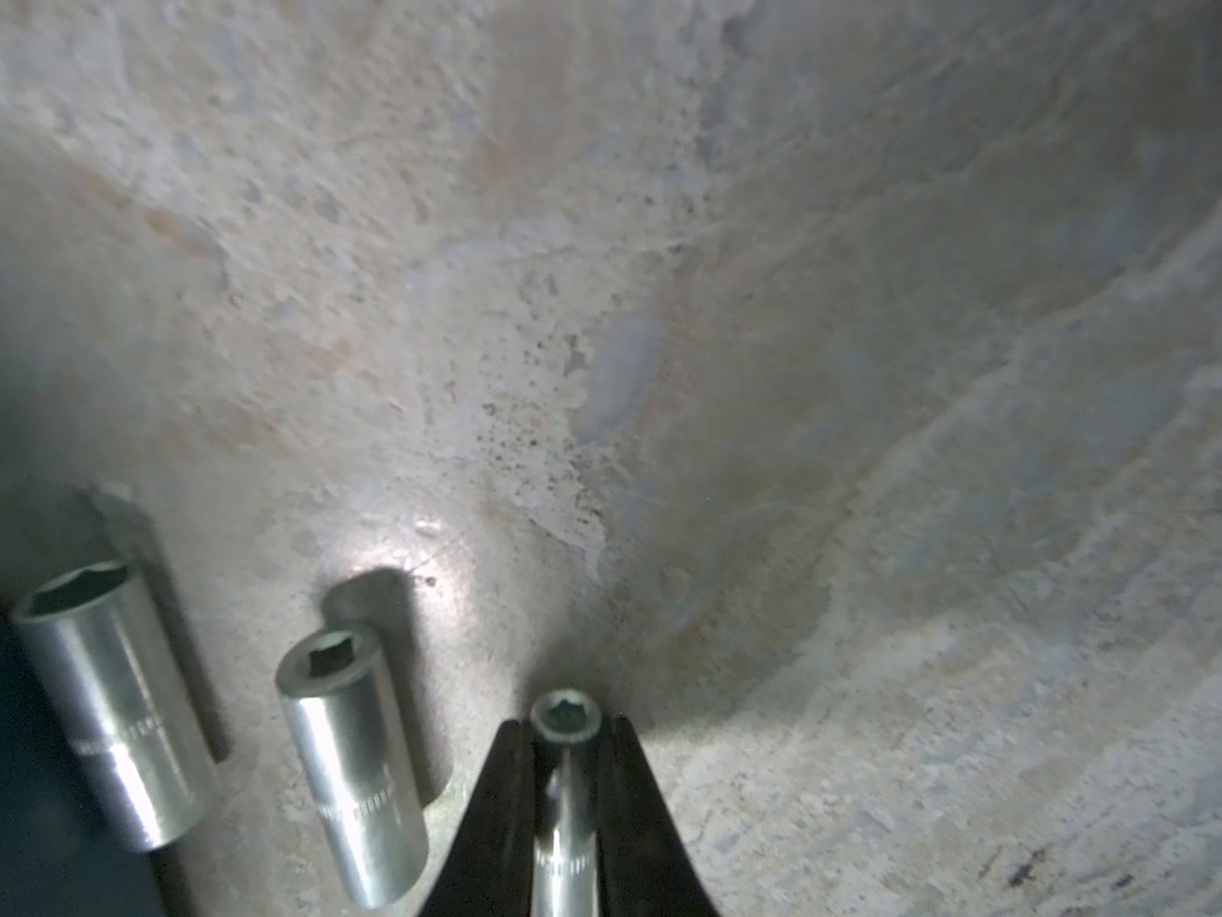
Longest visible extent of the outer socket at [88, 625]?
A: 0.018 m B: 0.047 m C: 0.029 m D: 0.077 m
B: 0.047 m
